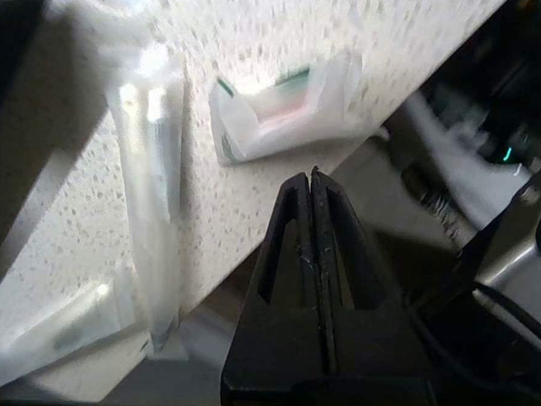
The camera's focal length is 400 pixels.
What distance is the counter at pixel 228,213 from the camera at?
The counter at pixel 228,213 sits about 24.8 cm away.
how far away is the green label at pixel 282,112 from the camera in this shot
Roughly 18.6 cm from the viewpoint.
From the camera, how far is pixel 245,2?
The camera is 18.6 cm from pixel 245,2.
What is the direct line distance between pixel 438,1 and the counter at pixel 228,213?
About 15.8 cm.
